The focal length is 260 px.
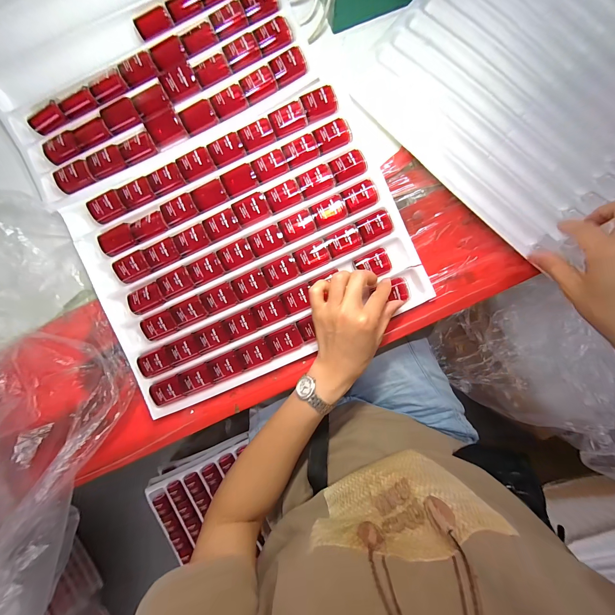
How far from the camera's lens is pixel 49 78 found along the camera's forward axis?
0.356 meters

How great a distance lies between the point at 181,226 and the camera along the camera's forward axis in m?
0.330

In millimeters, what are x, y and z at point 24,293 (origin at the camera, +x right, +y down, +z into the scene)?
(-384, -20, 353)

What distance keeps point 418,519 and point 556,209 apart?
1.201 ft

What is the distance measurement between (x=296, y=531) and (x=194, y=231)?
0.351 metres

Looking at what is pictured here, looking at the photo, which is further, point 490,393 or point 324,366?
point 490,393

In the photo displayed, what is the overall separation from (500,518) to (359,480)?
11.8 cm

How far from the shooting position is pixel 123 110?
0.328 m

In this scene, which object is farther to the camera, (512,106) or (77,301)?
(77,301)

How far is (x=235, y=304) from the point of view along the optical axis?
334 millimetres

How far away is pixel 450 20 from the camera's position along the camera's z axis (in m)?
0.322

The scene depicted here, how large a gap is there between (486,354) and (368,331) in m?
0.544

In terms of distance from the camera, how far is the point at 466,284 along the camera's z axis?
0.330m

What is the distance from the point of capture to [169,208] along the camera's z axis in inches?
12.77

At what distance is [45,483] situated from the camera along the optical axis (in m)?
0.282

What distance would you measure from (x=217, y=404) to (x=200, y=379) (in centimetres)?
4.6

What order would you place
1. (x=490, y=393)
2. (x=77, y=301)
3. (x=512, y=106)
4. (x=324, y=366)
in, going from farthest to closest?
(x=490, y=393) → (x=77, y=301) → (x=512, y=106) → (x=324, y=366)

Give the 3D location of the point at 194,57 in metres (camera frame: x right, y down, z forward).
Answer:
(-0.142, -0.312, 0.325)

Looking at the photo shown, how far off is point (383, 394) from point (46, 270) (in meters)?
0.504

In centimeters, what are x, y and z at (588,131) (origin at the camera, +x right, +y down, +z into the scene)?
(33.8, -21.2, 31.2)

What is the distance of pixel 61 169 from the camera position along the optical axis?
1.085 ft

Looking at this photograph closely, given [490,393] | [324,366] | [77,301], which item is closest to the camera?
[324,366]
